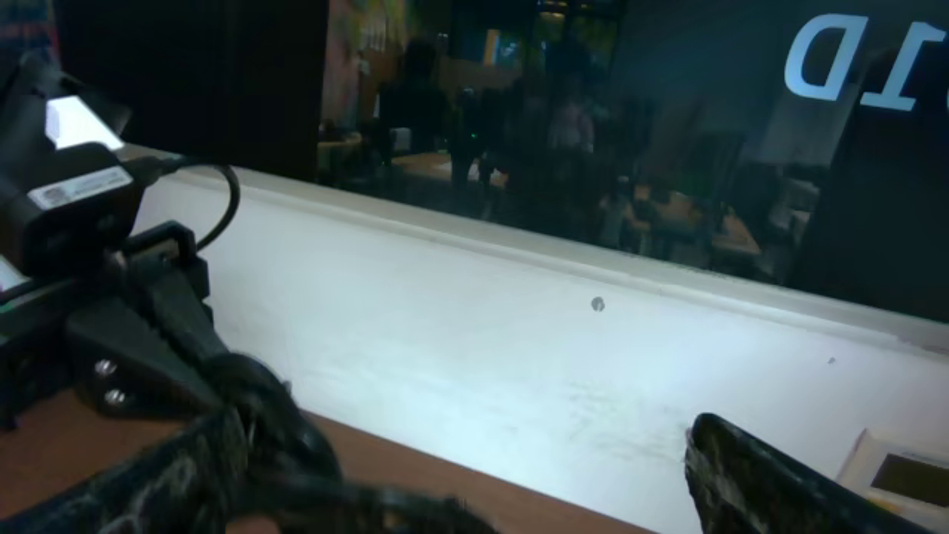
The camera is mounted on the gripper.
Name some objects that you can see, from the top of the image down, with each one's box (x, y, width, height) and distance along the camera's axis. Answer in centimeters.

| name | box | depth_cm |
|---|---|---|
| glass window | [319, 0, 630, 322] | 55.7 |
| white electronic device | [838, 430, 111, 104] | 56.7 |

